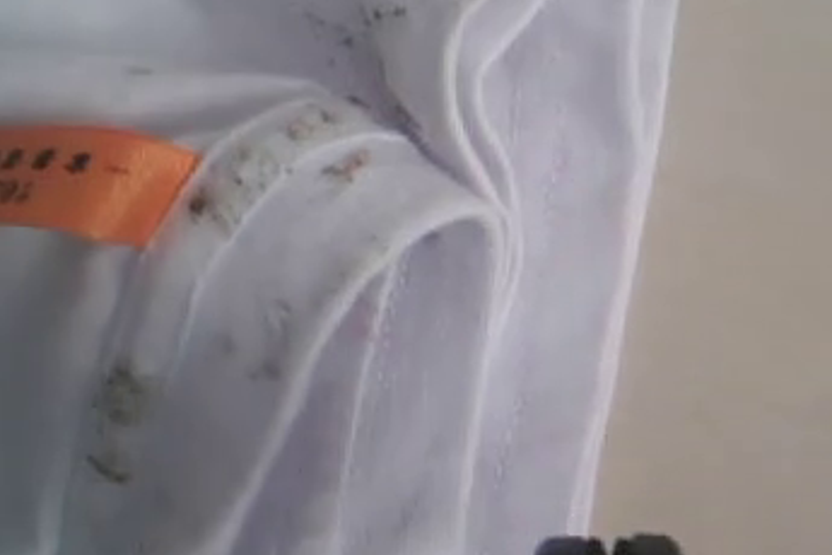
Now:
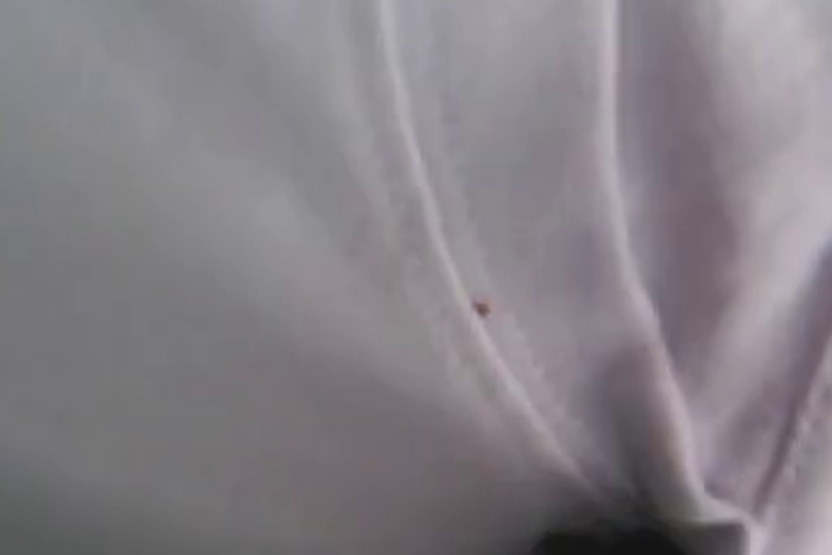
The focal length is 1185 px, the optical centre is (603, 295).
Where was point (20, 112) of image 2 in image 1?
out of view
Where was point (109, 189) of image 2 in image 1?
out of view
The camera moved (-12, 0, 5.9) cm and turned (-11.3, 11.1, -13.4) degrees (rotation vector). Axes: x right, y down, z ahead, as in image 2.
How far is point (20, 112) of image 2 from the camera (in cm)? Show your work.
Same point in image 1: out of view, so can't triangulate
Depth ≈ 9.7 cm
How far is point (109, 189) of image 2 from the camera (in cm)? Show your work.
Same point in image 1: out of view, so can't triangulate
Depth ≈ 10.0 cm
